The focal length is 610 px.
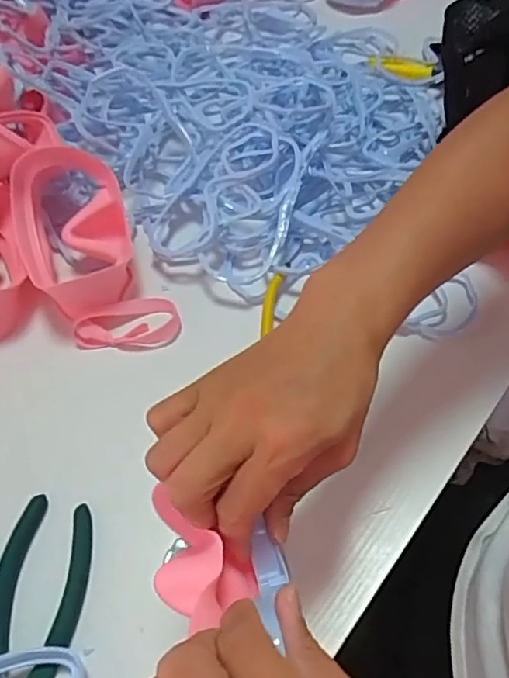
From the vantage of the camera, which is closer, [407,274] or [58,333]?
[407,274]

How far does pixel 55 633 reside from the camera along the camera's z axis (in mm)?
375

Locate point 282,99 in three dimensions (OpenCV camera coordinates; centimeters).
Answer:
(3.0, -23.5, 60.8)

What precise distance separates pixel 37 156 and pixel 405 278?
1.112 feet

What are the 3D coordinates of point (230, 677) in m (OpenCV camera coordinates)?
(-0.008, 0.115, 0.202)

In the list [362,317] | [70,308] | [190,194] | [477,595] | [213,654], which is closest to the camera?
[213,654]

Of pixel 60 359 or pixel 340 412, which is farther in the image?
pixel 60 359

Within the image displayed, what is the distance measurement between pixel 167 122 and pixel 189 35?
0.144 meters

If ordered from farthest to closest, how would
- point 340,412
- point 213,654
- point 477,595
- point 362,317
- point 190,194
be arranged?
1. point 190,194
2. point 477,595
3. point 362,317
4. point 340,412
5. point 213,654

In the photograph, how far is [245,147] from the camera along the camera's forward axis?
0.557 m

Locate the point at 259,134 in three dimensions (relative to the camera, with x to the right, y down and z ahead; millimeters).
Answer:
(6, -182, 553)

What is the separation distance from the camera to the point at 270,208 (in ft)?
1.799

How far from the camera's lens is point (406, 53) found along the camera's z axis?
69.1 centimetres

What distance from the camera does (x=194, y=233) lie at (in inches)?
22.64

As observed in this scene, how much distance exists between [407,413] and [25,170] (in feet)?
1.171

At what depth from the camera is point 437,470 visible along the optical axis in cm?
41.7

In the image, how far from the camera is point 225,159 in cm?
55.9

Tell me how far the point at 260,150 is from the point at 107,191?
14.0 cm

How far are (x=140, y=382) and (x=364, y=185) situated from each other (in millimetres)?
259

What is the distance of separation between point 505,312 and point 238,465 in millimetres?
311

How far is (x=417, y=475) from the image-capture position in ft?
1.366

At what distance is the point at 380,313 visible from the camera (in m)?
0.299

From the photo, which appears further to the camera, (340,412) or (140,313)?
(140,313)
